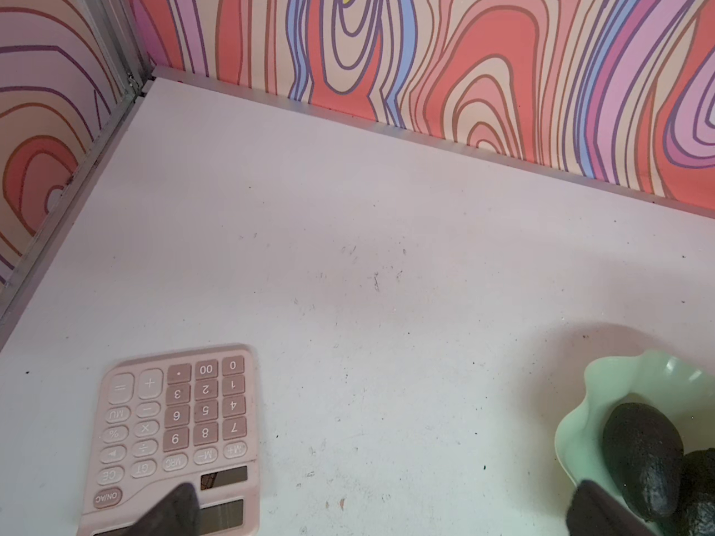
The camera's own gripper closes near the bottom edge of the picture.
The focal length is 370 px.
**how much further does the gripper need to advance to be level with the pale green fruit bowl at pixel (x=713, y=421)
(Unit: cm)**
20.5 cm

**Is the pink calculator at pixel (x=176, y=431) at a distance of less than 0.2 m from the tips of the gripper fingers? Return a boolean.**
false

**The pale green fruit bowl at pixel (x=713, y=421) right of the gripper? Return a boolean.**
true

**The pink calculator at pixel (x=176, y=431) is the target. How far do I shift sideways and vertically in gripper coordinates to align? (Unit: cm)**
15.9 cm left, 13.4 cm down

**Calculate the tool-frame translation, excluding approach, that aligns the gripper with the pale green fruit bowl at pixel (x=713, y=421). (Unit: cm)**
32.4 cm right, 17.7 cm down

